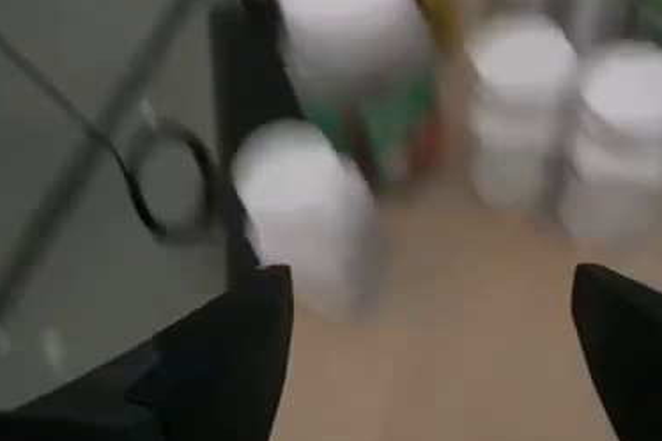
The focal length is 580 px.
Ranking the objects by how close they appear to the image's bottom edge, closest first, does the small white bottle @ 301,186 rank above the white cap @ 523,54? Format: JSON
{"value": "yes"}

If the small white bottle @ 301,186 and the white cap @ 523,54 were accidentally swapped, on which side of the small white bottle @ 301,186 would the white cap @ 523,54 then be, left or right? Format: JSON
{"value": "left"}

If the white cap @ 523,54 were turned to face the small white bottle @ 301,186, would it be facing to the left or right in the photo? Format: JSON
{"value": "left"}

